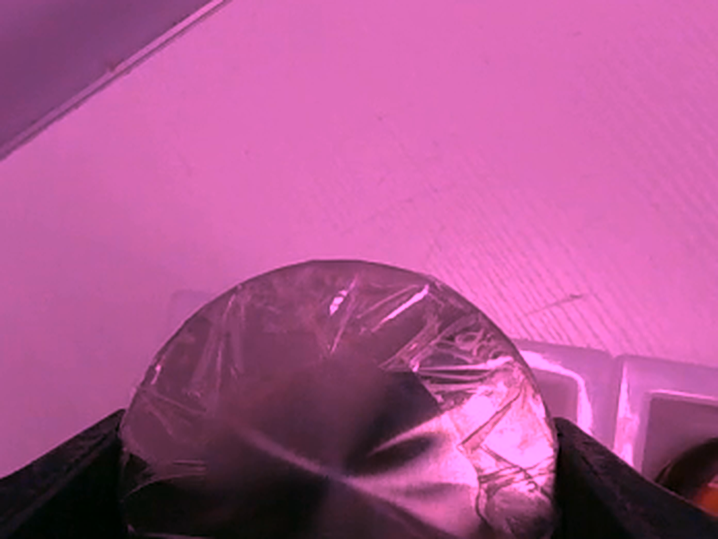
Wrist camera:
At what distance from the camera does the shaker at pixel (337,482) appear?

11.6 cm

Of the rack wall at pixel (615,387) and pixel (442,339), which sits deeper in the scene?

the rack wall at pixel (615,387)

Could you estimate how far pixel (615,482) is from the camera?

10.5 cm

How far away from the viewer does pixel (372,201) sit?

30.3 cm

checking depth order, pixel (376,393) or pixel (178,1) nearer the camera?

pixel (376,393)

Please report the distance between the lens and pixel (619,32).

31.2 cm

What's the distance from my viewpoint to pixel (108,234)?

30.4 cm

